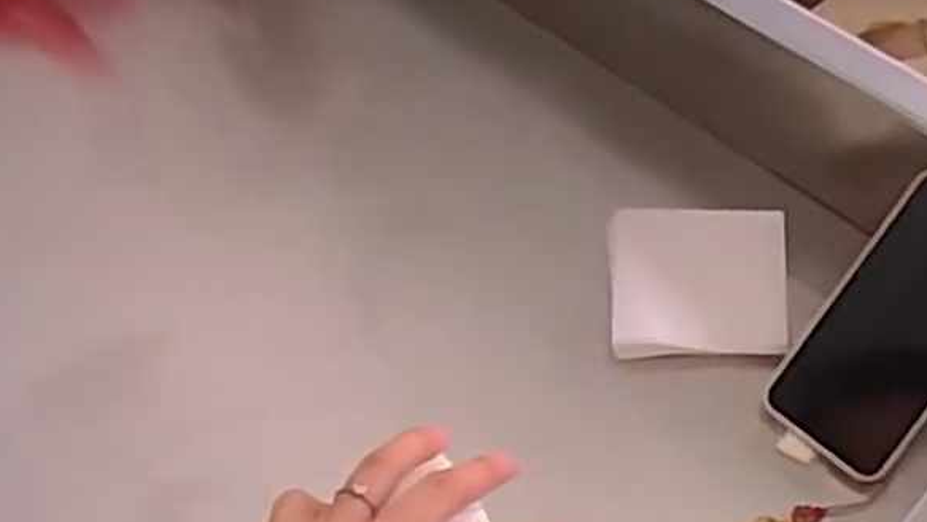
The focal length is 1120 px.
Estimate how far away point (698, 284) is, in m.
0.624
